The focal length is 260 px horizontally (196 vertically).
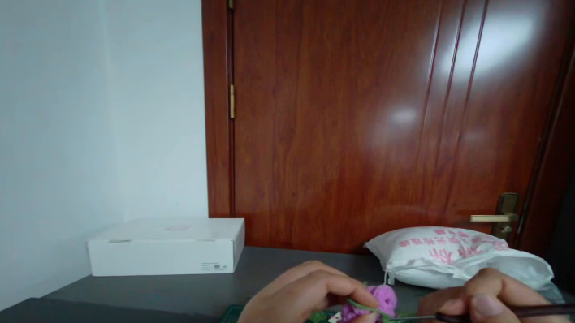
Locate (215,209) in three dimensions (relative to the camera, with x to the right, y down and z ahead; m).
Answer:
(-0.256, 0.228, 0.914)

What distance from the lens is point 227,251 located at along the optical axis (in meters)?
0.640

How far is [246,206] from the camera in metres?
0.904

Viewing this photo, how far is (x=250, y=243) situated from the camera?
2.982 feet

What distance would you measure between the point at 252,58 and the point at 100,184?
0.778 meters

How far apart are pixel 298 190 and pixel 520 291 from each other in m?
0.730

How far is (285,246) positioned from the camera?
872 mm

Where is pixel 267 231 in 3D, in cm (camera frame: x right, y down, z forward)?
(-7.4, 33.4, 88.8)

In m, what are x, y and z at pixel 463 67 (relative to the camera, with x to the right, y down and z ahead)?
(0.492, -0.345, 0.752)

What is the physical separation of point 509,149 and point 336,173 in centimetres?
51.0

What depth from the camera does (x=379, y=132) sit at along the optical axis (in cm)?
79.7

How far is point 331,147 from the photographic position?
828mm

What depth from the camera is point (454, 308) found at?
0.429 ft

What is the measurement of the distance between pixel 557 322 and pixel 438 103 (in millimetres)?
786

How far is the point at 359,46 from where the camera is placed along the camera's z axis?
31.55 inches

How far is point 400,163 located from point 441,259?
398mm

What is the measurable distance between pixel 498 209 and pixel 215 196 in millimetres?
916

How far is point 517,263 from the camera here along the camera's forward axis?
461 millimetres

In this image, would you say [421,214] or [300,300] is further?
[421,214]

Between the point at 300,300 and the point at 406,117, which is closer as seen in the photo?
the point at 300,300
